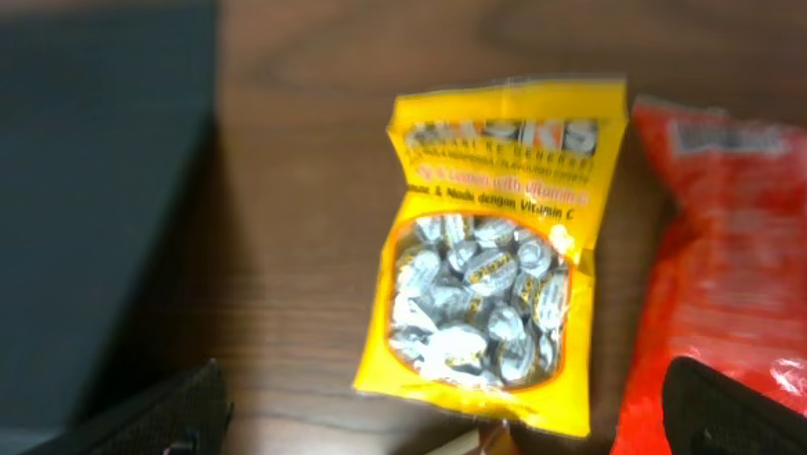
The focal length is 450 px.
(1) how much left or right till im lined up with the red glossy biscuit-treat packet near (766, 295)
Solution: 0.124 m to the right
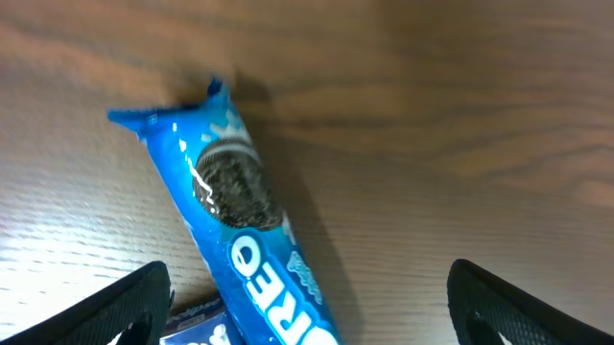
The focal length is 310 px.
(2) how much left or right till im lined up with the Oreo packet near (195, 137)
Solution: 0.045 m to the left
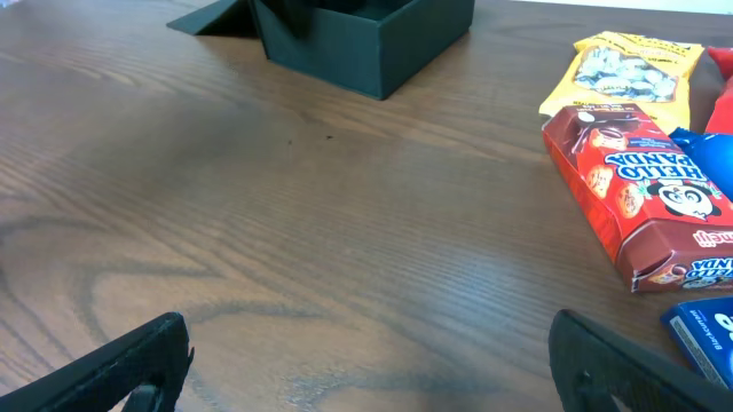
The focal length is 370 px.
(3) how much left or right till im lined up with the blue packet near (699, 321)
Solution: 0.172 m to the right
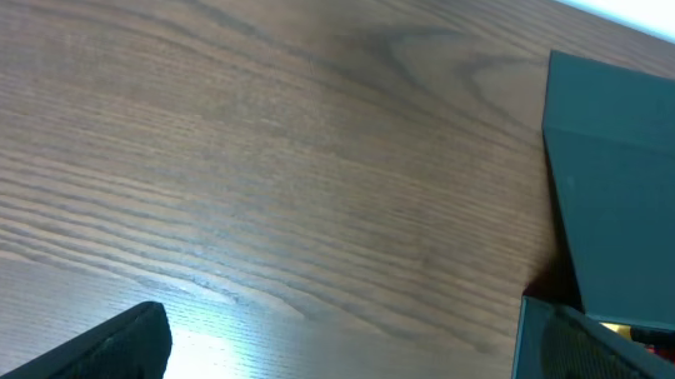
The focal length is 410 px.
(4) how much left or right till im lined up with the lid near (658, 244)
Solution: 0.265 m to the right
